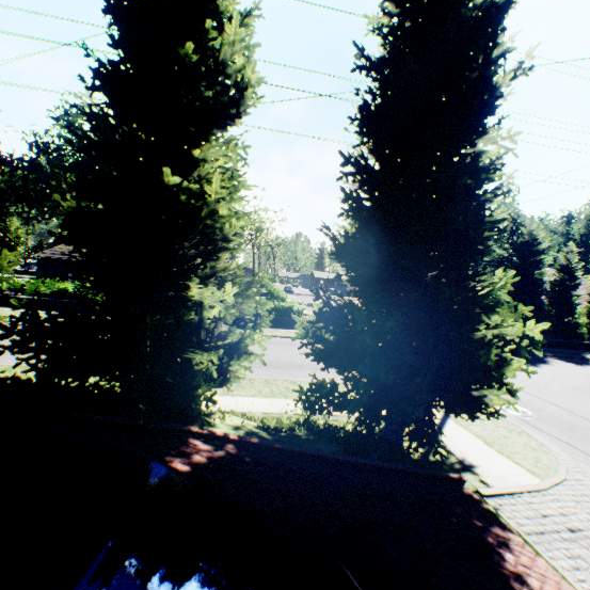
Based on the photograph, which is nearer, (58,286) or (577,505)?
(577,505)

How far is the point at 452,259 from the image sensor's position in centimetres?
691

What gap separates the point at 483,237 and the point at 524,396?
956cm

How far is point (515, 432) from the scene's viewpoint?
966cm

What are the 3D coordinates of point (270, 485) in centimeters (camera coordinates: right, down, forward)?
(-36, 291, 538)

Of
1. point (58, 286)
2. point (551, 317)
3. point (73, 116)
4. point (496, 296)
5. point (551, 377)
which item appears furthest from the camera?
point (73, 116)

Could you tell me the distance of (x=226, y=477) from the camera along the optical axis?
5.33 m

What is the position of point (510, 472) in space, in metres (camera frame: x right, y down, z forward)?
(4.73, 3.86, 7.49)

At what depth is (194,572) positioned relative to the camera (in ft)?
6.90

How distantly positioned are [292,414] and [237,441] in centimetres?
341

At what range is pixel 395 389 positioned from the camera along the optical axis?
6.52 meters

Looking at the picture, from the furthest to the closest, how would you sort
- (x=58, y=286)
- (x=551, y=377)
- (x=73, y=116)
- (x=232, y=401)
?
(x=73, y=116) → (x=58, y=286) → (x=551, y=377) → (x=232, y=401)

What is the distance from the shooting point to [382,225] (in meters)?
6.93

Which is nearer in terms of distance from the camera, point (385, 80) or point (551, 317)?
point (385, 80)

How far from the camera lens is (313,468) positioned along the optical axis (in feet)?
20.2

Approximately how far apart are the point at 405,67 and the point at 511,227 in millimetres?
32401

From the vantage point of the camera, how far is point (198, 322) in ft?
21.2

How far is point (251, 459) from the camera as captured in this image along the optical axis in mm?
5998

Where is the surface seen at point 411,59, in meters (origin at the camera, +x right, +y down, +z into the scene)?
(2.16, -4.36, 6.04)

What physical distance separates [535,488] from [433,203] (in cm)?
612

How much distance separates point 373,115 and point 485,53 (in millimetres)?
2252

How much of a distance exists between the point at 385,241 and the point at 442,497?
16.0 ft

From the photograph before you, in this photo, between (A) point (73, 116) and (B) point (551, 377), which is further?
(A) point (73, 116)
